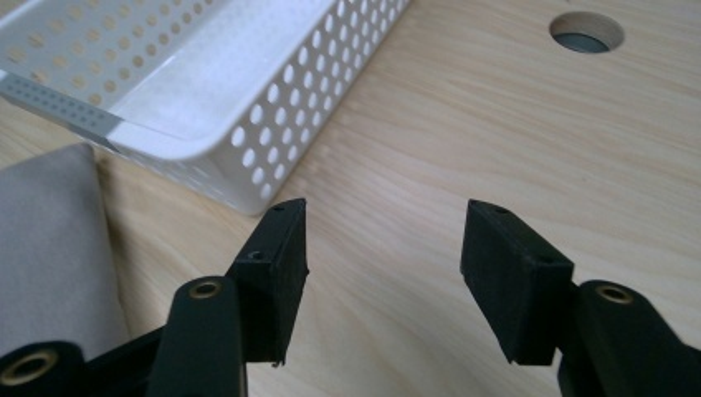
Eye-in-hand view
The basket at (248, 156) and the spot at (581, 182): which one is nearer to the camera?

The basket at (248, 156) is closer to the camera.

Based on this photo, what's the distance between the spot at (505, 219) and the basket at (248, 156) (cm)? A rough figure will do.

Looks like 12 centimetres.

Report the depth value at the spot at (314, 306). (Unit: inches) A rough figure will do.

The depth is 7 inches.

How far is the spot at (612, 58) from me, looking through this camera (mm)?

The depth is 239 millimetres.

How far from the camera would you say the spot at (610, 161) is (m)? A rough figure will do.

The camera is 0.20 metres from the spot at (610, 161).

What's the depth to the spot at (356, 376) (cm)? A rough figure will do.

The depth is 16 centimetres.

